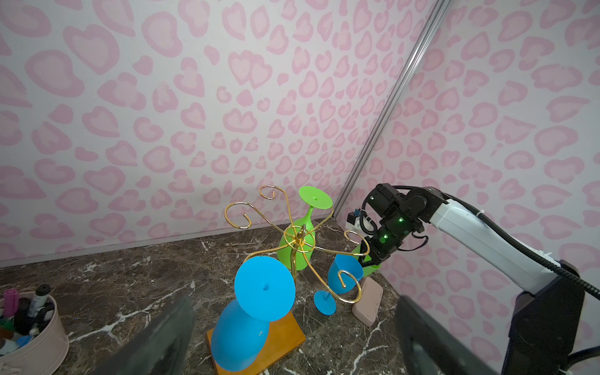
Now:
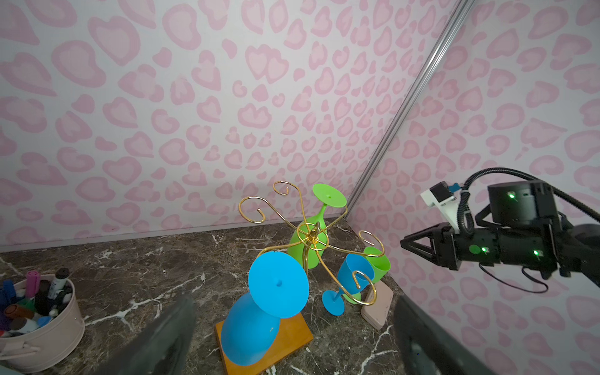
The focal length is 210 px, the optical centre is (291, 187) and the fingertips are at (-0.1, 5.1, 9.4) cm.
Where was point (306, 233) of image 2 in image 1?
[292, 236]
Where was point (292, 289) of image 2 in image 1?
[278, 293]
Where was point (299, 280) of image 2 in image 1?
[285, 283]
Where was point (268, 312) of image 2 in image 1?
[255, 317]
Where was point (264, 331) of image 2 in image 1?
[253, 336]
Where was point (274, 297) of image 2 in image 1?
[260, 301]
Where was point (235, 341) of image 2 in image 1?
[225, 348]
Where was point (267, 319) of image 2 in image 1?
[256, 323]
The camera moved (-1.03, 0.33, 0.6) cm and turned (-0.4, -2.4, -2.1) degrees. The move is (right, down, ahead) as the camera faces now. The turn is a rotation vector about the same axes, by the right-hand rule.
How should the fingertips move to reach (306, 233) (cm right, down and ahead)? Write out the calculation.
Match in image 1: (292, 236)
Lens distortion: small
With the camera's turn undone = (292, 236) rotated by (0.4, 2.4, 2.1) degrees = (299, 235)
Parallax in x = 299 - 306 = -7 px, too small to triangulate
Estimated depth: about 35.4 cm
Right of the camera: about 2.4 cm
Down from the camera: about 7.3 cm
From the fingertips = (right, down, depth) - fingertips = (2.4, 7.3, 35.4) - (-0.1, 5.1, 9.4) = (2.5, 2.2, 26.0) cm
Between the fingers? no
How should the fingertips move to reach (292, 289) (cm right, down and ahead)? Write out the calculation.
Match in image 1: (278, 293)
Lens distortion: small
With the camera's turn undone = (278, 293) rotated by (0.4, 2.4, 2.1) degrees = (283, 291)
Parallax in x = 283 - 292 = -9 px, too small to triangulate
Estimated depth: about 25.0 cm
Right of the camera: about 0.0 cm
Down from the camera: about 11.4 cm
From the fingertips = (right, down, depth) - fingertips = (0.0, 11.4, 25.0) - (-0.1, 5.1, 9.4) = (0.1, 6.3, 15.6) cm
Between the fingers? no
